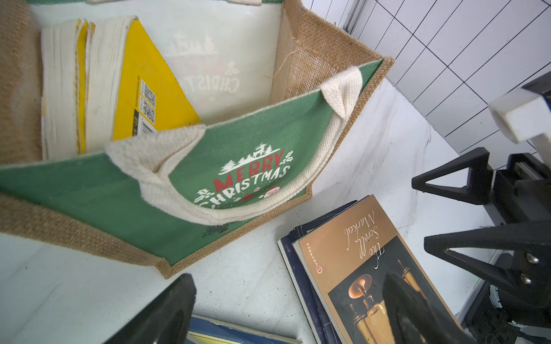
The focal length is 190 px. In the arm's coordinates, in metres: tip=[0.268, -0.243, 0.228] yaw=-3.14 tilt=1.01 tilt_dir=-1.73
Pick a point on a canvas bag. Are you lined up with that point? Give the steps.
Canvas bag: at (73, 203)
Spot straight below the gripper: (248, 287)
Offset right in the image ~ -0.105 m
Offset up in the image ~ 0.030 m
Image right, in the arm's axes = (cos(yaw), sin(yaw)) = (cos(-3.14), sin(-3.14)) = (-1.000, -0.002)
Image up, in the arm's axes = (-sin(yaw), cos(yaw)) = (0.002, -1.000)
Move = offset right * image right + offset up * image up = -0.105 * (-1.000, -0.002) + 0.030 * (0.002, -1.000) = (0.105, -0.030) m
New position = tip + move = (0.268, -0.243) + (0.105, -0.030) = (0.373, -0.273) m
Distance to move = sqrt(0.105**2 + (-0.030)**2) = 0.109 m
Lined up (within 0.02 m)? 0.109 >= 0.02, so no
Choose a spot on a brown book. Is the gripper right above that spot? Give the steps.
Brown book: at (356, 248)
Spot straight below the gripper: (248, 287)
Offset right in the image ~ 0.129 m
Offset up in the image ~ 0.041 m
Image right, in the arm's axes = (cos(yaw), sin(yaw)) = (cos(-3.14), sin(-3.14)) = (-1.000, -0.002)
Image up, in the arm's axes = (-sin(yaw), cos(yaw)) = (0.002, -1.000)
Move = offset right * image right + offset up * image up = 0.129 * (-1.000, -0.002) + 0.041 * (0.002, -1.000) = (-0.129, -0.041) m
New position = tip + move = (0.268, -0.243) + (-0.129, -0.041) = (0.139, -0.284) m
Distance to move = sqrt((-0.129)**2 + (-0.041)**2) = 0.135 m
Lined up (within 0.02 m)? 0.135 >= 0.02, so no
